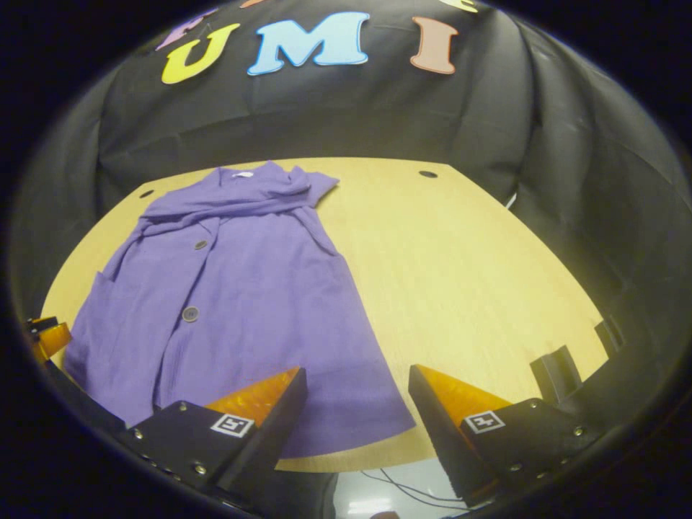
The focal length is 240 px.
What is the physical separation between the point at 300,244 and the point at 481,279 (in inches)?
9.73

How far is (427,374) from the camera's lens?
12.3 centimetres

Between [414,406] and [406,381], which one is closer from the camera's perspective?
[414,406]

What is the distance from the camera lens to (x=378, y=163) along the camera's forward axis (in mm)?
616

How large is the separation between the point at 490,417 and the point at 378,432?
0.363ft

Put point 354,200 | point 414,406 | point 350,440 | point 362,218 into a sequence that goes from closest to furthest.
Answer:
point 350,440, point 414,406, point 362,218, point 354,200

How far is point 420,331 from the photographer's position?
212mm

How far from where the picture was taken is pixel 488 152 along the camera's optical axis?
0.593 metres

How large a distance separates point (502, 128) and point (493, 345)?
774 mm

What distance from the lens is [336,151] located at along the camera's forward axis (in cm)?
64.0

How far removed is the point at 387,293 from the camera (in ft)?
0.826

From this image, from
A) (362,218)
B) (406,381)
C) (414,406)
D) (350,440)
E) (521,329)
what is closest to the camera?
(350,440)

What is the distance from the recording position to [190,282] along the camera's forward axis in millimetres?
232

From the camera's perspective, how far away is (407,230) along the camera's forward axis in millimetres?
351

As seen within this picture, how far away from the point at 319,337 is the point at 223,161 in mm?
715

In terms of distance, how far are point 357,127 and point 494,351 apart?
27.25 inches

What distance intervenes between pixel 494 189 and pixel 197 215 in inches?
34.79

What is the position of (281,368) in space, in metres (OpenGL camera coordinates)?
(-0.056, -0.104, -0.170)

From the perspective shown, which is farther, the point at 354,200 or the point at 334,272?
the point at 354,200

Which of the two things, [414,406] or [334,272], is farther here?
[334,272]

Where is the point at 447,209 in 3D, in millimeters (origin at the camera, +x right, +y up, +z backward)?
(200, 114, -415)

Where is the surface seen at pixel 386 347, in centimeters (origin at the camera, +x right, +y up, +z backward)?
(3.7, -9.4, -19.9)

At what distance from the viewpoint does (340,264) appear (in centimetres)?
27.3
